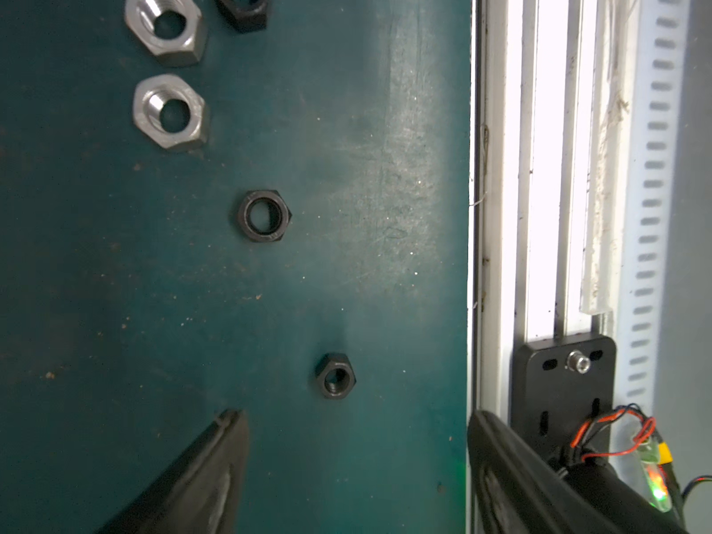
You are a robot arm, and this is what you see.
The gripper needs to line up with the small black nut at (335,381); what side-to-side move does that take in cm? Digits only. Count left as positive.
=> +1.1
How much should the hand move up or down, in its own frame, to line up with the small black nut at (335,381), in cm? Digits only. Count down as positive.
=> +3.2
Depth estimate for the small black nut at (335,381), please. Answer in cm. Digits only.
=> 15.1
